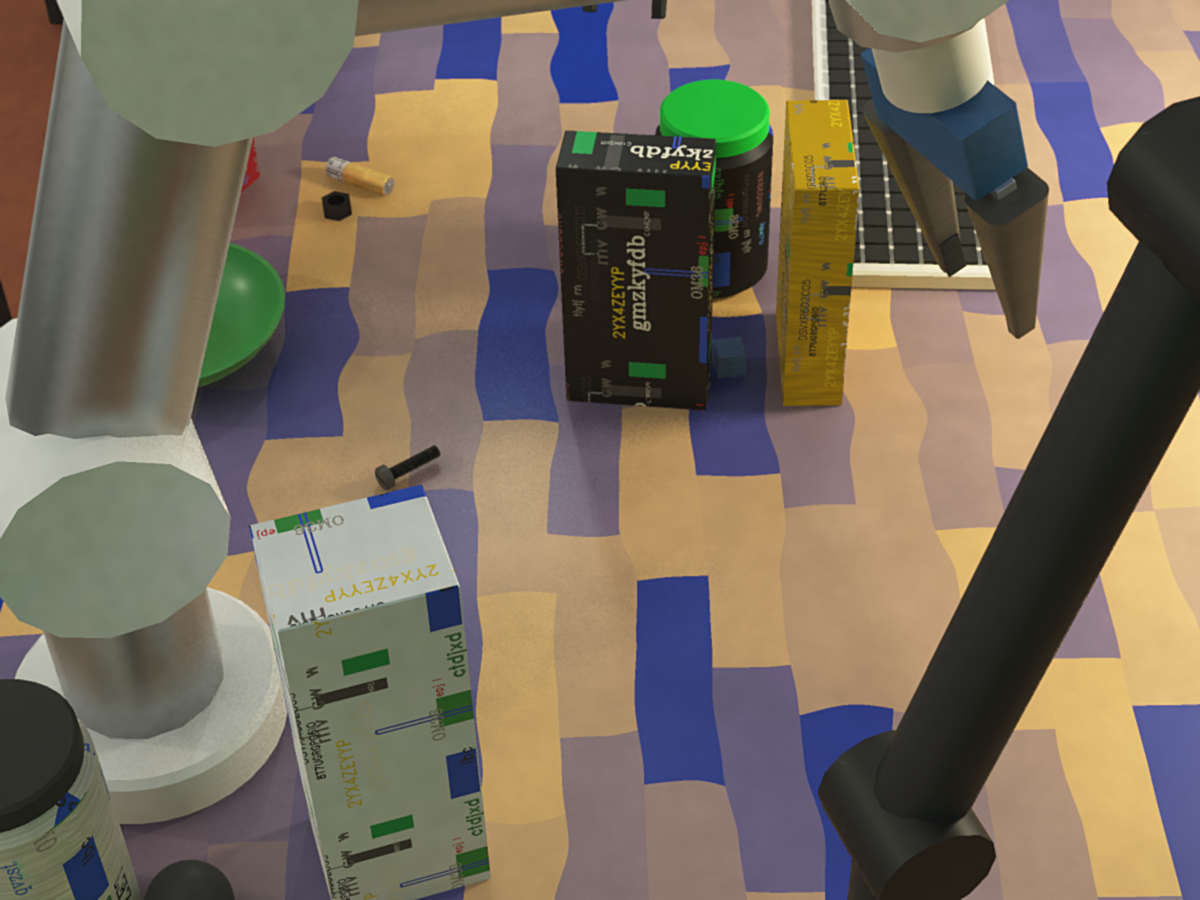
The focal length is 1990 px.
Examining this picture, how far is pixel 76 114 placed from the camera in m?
0.79

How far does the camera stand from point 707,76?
1.49 meters

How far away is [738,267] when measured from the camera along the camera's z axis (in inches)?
50.37

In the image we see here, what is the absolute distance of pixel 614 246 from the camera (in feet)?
3.75

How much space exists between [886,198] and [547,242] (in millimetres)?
232

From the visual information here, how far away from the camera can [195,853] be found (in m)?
0.99

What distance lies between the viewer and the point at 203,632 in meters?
0.99

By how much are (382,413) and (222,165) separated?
1.406 feet

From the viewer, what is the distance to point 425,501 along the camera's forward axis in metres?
0.87

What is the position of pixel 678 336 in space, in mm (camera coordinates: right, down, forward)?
(47, -67, 1183)

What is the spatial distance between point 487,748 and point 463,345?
0.33 m

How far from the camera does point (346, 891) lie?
948 mm

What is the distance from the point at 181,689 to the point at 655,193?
376mm

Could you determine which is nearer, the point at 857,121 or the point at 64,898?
the point at 64,898

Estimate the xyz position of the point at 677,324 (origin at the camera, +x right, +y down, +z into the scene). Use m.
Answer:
(0.046, -0.074, 1.176)

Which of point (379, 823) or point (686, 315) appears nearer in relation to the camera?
point (379, 823)

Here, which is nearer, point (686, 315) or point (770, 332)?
point (686, 315)
